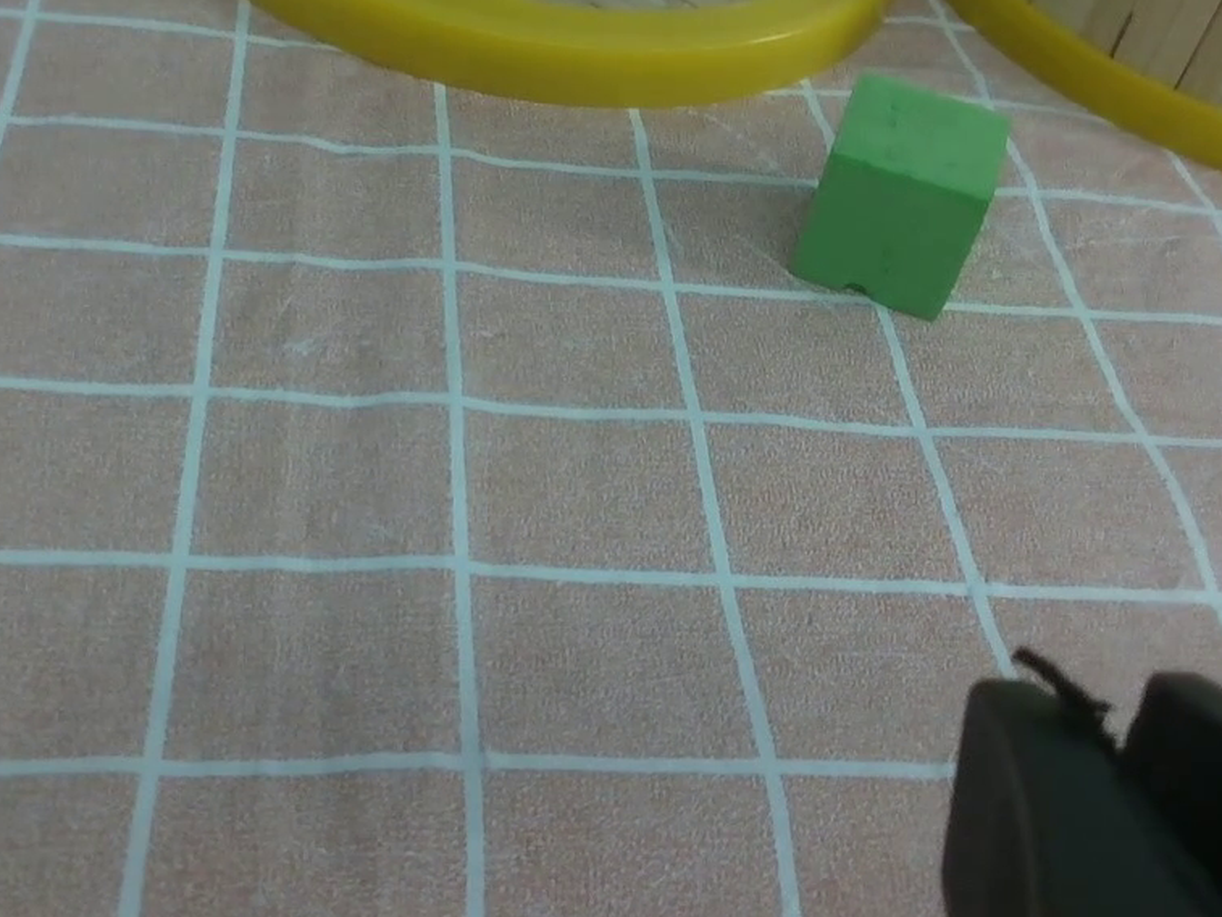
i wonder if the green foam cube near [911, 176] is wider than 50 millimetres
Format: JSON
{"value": false}

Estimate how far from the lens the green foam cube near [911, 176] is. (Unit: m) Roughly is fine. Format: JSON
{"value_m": 0.29}

